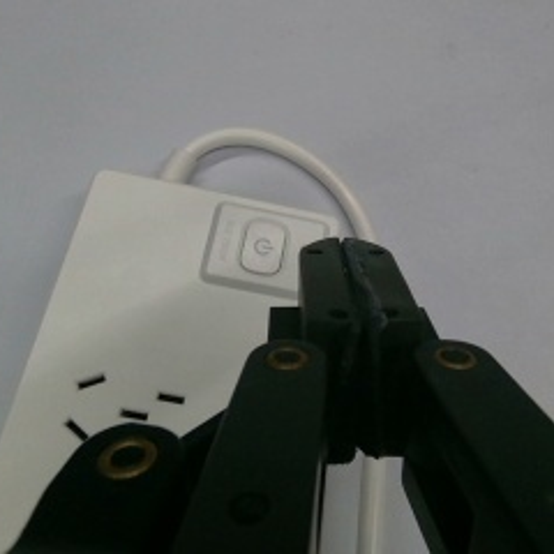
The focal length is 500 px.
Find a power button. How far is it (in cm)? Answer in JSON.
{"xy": [264, 241], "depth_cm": 16.4}
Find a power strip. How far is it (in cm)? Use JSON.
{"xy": [178, 266], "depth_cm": 15.9}
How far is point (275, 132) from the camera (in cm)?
21.1
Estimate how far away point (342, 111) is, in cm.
22.0
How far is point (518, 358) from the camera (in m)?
0.190
